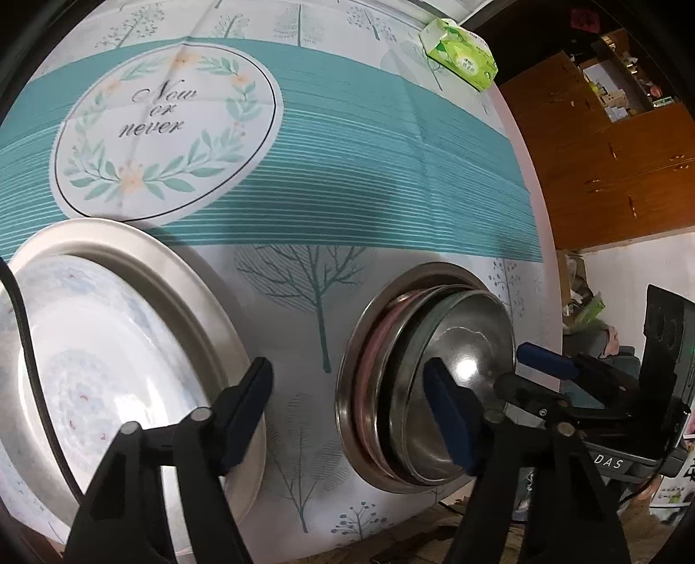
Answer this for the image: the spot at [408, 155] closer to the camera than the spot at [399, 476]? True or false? false
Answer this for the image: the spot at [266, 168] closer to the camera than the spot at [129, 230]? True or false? false
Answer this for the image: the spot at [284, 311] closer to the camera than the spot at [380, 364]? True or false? false
